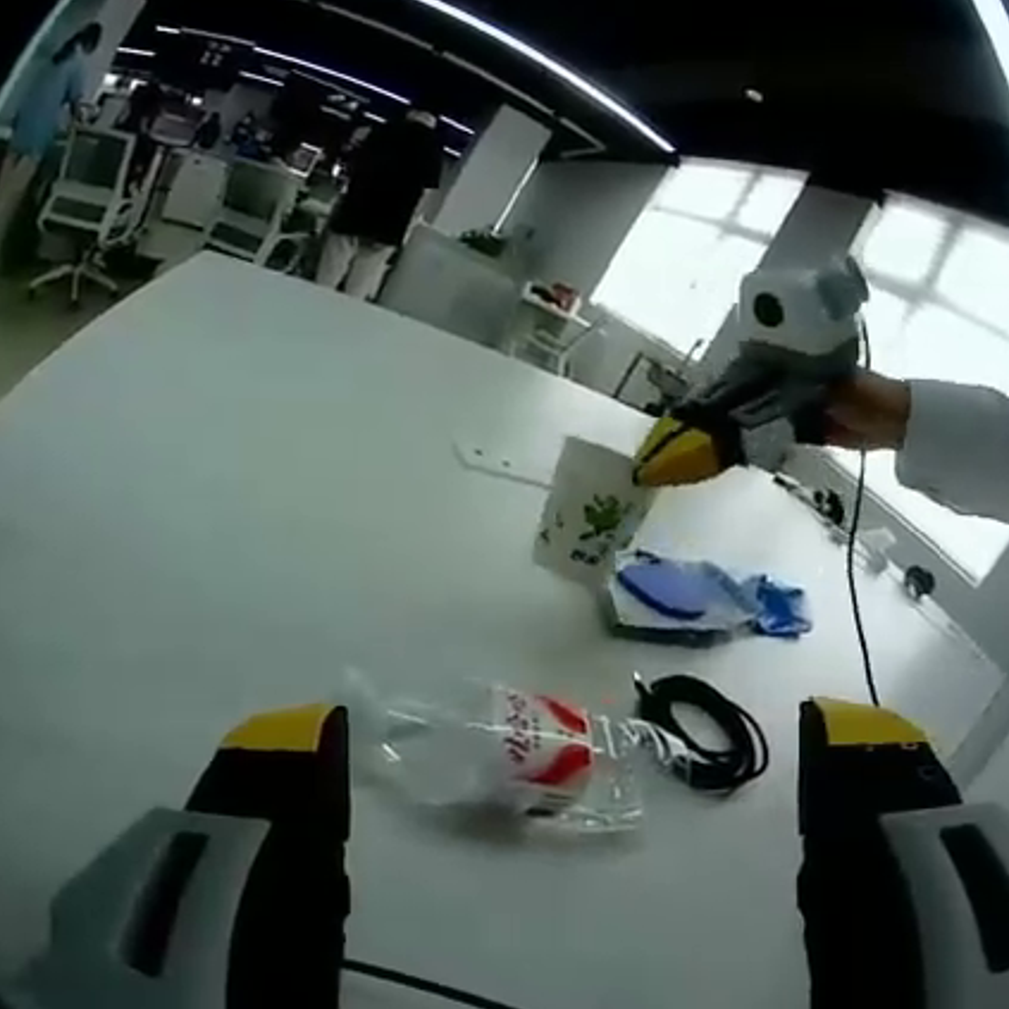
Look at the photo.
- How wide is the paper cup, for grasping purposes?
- roughly 0.06m
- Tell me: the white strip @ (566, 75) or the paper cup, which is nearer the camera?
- the paper cup
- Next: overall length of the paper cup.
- roughly 0.08m
